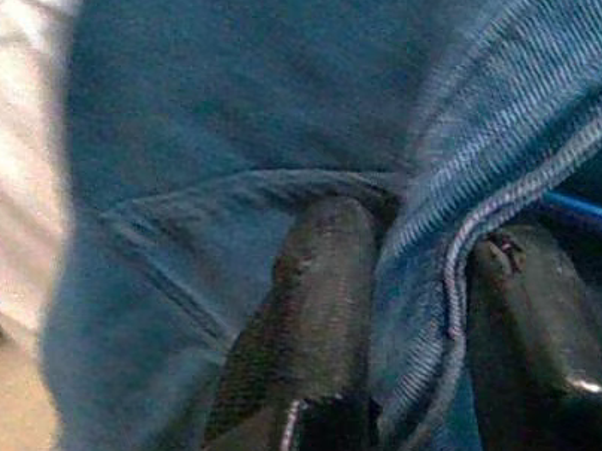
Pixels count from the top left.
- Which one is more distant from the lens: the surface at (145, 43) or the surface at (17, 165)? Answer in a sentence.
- Of the pair the surface at (145, 43) and the surface at (17, 165), the one farther out is the surface at (17, 165).
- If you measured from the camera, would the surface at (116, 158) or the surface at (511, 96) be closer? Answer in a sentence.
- The nearer to the camera, of the surface at (116, 158) and the surface at (511, 96), is the surface at (511, 96).
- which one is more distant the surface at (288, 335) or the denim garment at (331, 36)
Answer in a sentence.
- Measured from the camera, the farther of the surface at (288, 335) and the denim garment at (331, 36) is the denim garment at (331, 36).
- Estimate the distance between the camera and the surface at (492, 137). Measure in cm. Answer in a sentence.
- The range from the camera to the surface at (492, 137) is 8.0 cm.
